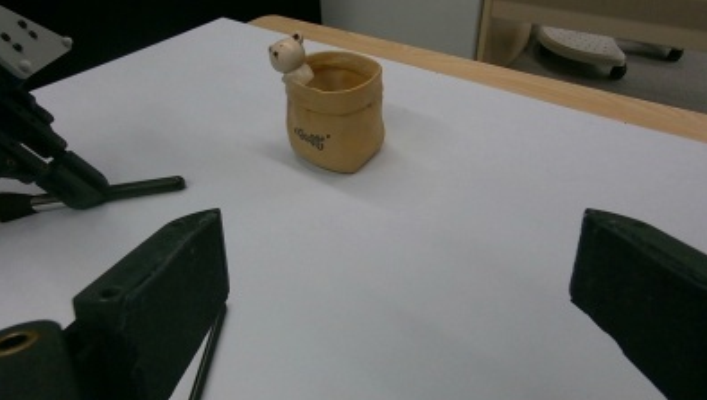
### Judging from the image, how far is pixel column 413, row 239 from the tan pouch-shaped cup located at column 336, row 112?
(1) 22 centimetres (2) 11 centimetres (3) 5 centimetres
(2) 11 centimetres

### How far off is the tan pouch-shaped cup located at column 336, row 112 from whoever took this picture?
(1) 29 centimetres (2) 53 centimetres
(1) 29 centimetres

### What's the depth of pixel column 526, row 130 in this frame?
(1) 12 centimetres (2) 21 centimetres (3) 7 centimetres (4) 36 centimetres
(4) 36 centimetres

### Along the viewing direction, how far away is pixel column 544, row 176?
(1) 31 centimetres (2) 67 centimetres (3) 145 centimetres (4) 14 centimetres
(1) 31 centimetres

### how much further is pixel column 139, row 173 than pixel column 94, row 257 from the cam
(1) 7 centimetres (2) 5 centimetres
(1) 7 centimetres

### does pixel column 341, row 126 sit closer to the lens than pixel column 523, row 88 does
(1) Yes (2) No
(1) Yes

